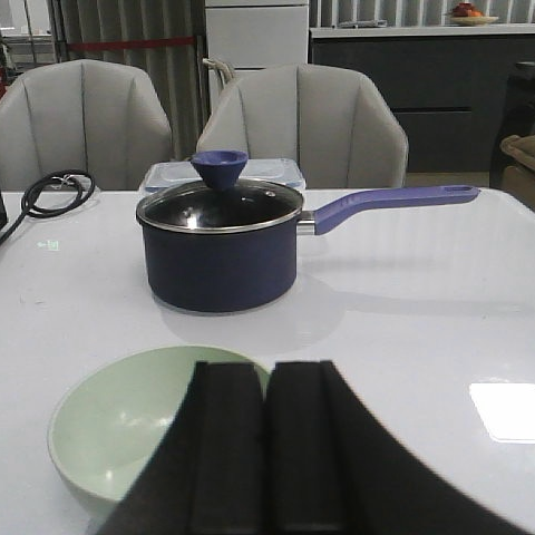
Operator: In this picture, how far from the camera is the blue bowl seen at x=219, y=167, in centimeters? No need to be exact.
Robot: Estimated at 54 cm.
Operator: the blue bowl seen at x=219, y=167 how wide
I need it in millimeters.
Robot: It's about 46 mm across.
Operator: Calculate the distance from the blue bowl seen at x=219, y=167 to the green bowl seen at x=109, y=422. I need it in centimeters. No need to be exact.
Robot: Best guess: 27 cm.
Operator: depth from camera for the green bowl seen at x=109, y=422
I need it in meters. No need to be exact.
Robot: Somewhere near 0.38 m.
